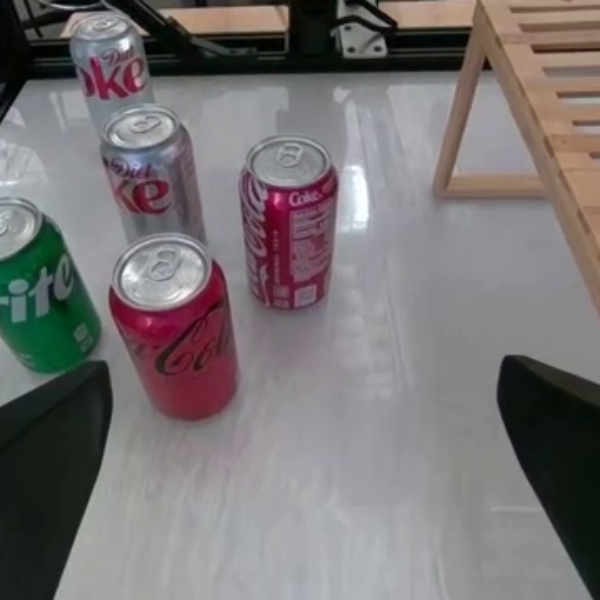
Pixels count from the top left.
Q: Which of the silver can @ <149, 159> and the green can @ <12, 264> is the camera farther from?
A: The silver can.
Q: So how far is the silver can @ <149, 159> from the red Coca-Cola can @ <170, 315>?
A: 138 mm.
